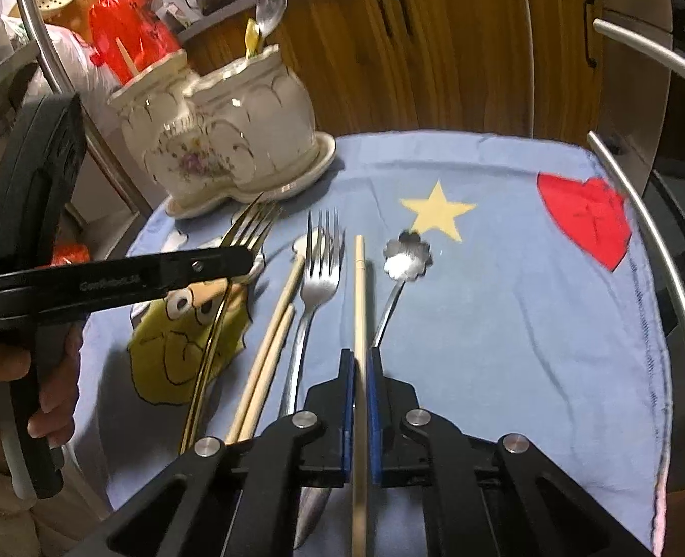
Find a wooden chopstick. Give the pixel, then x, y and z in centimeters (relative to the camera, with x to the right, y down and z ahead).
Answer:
[359,296], at (0.8, 0.9, 14.9)

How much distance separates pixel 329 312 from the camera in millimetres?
170

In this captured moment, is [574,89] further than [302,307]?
Yes

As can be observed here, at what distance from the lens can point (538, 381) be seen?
109 millimetres

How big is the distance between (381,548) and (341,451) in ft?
0.218

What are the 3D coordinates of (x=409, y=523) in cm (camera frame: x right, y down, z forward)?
(2.5, 9.6, 9.1)

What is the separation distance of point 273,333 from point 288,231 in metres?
0.088

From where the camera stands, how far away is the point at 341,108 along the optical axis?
0.995 metres

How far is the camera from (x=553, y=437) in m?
0.092

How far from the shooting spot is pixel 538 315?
128 millimetres

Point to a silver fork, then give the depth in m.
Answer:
[322,276], 0.187 m

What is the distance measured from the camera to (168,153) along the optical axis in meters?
0.210

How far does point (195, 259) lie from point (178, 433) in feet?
0.332

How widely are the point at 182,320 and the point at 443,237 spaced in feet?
0.611

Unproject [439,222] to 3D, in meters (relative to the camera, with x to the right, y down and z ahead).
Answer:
(0.061, -0.035, 0.186)

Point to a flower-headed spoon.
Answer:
(406, 261)

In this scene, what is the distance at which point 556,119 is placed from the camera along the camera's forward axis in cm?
60.2

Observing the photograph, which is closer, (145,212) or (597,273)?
(597,273)

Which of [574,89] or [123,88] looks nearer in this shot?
[123,88]

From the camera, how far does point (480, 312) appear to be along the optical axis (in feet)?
0.462
